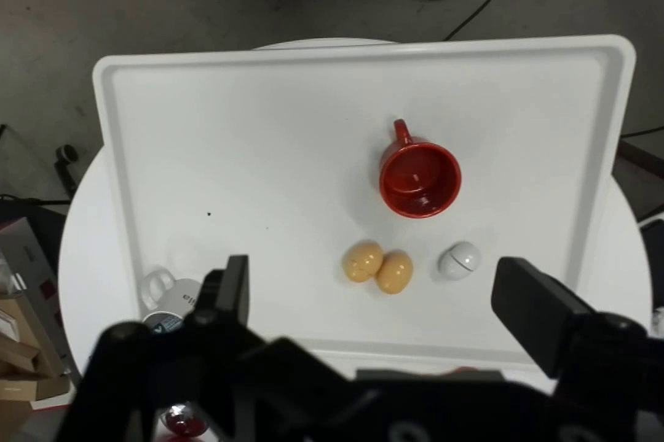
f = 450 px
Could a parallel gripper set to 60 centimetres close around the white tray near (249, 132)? Yes
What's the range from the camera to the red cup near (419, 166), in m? I'd say 0.587 metres.
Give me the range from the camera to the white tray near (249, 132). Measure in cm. 62.1 centimetres.
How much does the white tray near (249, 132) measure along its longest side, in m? 0.652 metres end to end.
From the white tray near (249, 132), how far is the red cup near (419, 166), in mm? Straight line: 232 millimetres.
